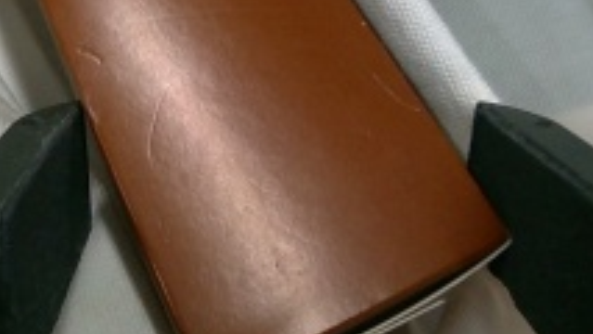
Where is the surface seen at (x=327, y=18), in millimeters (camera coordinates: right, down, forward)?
(6, -29, 117)

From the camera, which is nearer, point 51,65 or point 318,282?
point 318,282

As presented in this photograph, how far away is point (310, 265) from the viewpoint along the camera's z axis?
0.083m

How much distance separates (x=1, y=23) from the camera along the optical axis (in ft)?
0.482

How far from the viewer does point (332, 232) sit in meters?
0.085

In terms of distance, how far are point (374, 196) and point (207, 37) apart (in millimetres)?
35

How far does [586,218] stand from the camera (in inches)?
3.03

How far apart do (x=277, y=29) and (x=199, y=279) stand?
0.132ft

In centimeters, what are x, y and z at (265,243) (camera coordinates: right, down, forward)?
(-0.4, 1.0, 8.3)

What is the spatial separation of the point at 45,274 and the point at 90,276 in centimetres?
2.1

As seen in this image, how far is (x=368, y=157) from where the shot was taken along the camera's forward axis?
90 mm

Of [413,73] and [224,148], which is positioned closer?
[224,148]

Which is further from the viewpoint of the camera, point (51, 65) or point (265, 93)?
point (51, 65)

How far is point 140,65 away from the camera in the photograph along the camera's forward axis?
8.9 centimetres

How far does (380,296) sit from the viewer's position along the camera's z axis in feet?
0.274

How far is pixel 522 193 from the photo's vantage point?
0.285 feet

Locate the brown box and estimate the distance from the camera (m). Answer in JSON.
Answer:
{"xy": [249, 93], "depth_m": 0.090}

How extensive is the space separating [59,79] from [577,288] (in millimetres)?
117
